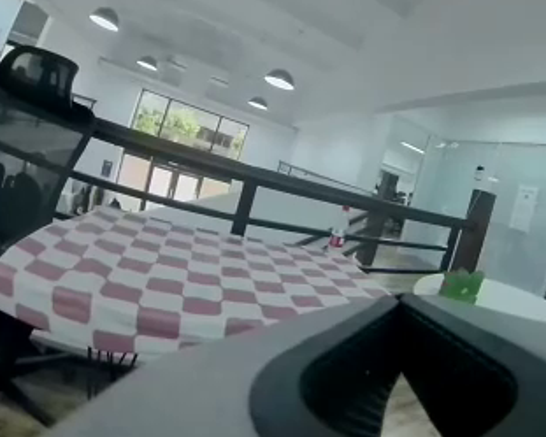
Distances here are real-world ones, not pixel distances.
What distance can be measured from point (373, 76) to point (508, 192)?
9.524 ft

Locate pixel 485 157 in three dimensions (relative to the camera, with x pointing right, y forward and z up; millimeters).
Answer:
(3526, 3435, 987)

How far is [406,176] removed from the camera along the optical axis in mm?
4493

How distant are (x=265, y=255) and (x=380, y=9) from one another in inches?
168.66

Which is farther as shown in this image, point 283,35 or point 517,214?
point 283,35

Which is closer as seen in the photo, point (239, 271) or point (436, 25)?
point (239, 271)

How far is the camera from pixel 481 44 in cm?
164.2

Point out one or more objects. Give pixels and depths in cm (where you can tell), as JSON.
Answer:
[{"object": "table", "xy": [174, 269], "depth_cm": 80.8}, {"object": "plate", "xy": [460, 286]}]

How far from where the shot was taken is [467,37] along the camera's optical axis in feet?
5.950

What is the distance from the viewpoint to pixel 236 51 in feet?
19.702

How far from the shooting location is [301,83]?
19.925ft

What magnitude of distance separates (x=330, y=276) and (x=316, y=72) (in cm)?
589.5

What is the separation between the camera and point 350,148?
4.400 metres

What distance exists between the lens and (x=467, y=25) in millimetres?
1814

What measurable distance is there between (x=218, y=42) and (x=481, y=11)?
579.1 cm

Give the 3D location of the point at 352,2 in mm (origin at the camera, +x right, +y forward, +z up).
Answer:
(953, 3310, 3424)

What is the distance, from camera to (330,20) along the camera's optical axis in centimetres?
404.5
